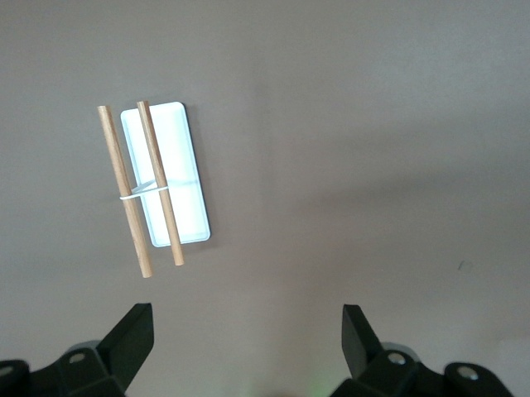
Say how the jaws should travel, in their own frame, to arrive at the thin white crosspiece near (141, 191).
Left: 16.7 centimetres, up: 5.2 centimetres, forward: 28.9 centimetres.

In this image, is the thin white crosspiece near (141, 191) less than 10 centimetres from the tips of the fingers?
No.

